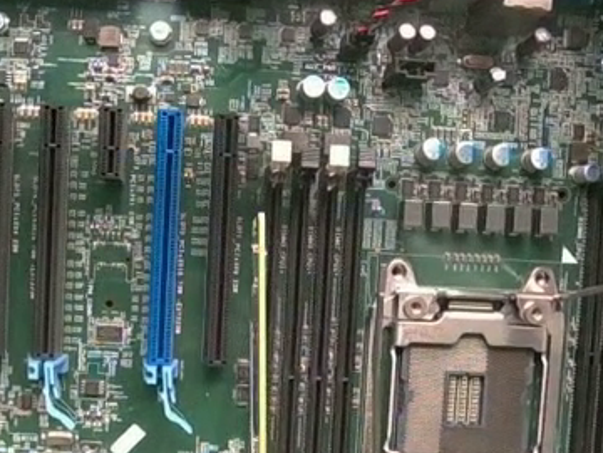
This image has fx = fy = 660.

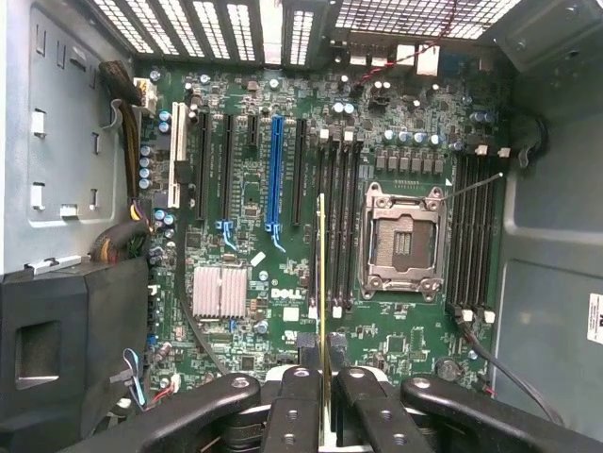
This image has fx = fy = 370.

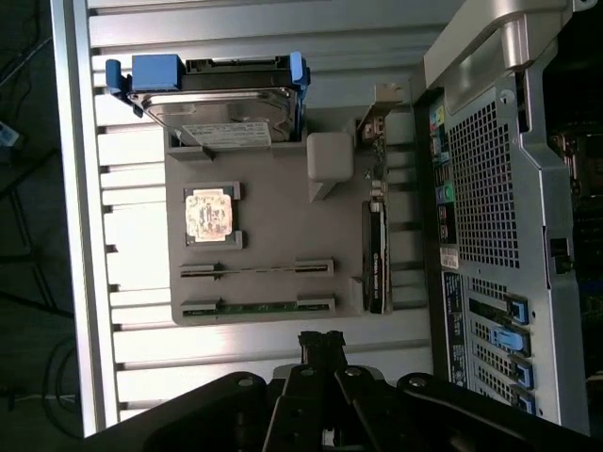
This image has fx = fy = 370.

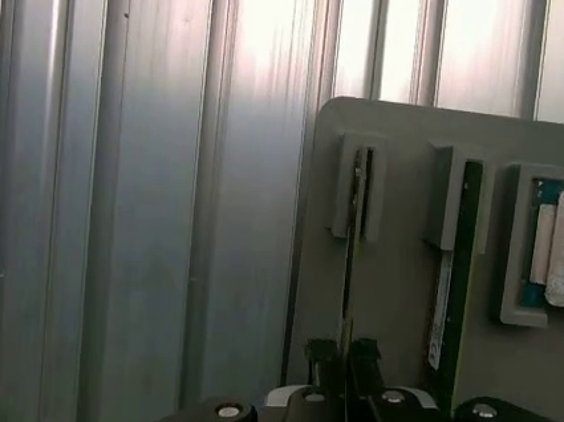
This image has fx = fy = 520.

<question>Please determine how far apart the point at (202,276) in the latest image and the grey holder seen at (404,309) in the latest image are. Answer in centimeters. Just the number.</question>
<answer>7.8</answer>
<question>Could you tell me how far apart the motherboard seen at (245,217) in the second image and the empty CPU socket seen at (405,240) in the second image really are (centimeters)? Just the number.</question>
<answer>14.3</answer>
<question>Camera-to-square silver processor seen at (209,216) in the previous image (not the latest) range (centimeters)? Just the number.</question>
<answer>34.8</answer>
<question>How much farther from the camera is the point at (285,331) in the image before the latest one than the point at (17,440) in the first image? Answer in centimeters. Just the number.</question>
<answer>14.2</answer>
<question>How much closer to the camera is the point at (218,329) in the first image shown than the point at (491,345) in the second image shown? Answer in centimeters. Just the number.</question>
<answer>10.2</answer>
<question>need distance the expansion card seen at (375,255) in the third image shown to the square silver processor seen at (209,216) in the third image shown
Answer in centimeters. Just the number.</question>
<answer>15.8</answer>
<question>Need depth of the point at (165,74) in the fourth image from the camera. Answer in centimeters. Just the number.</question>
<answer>20.1</answer>
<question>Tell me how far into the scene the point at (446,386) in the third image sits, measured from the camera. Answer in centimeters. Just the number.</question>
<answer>9.8</answer>
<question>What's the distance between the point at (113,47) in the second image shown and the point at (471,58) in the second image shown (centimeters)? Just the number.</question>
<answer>28.5</answer>
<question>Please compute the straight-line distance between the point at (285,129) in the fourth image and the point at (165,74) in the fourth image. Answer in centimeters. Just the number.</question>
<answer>5.1</answer>
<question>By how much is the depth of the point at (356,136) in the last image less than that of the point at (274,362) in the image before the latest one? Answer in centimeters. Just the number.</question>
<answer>19.8</answer>
